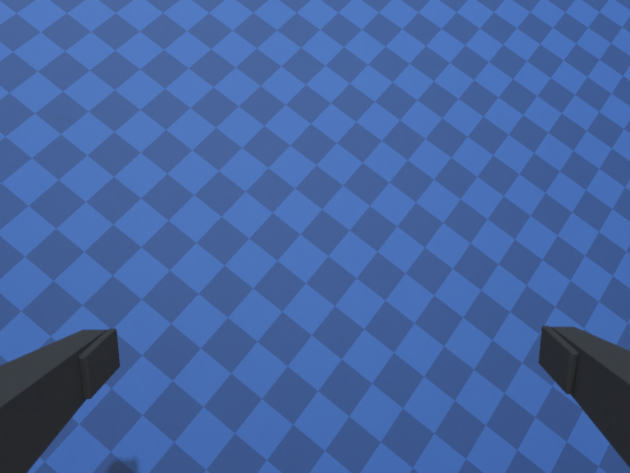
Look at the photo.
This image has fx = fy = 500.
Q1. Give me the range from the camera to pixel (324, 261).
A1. 7.9 inches

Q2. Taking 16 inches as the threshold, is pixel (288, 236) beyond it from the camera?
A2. no

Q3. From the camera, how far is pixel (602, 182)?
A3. 8.9 inches

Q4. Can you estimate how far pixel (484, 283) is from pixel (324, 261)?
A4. 2.7 inches

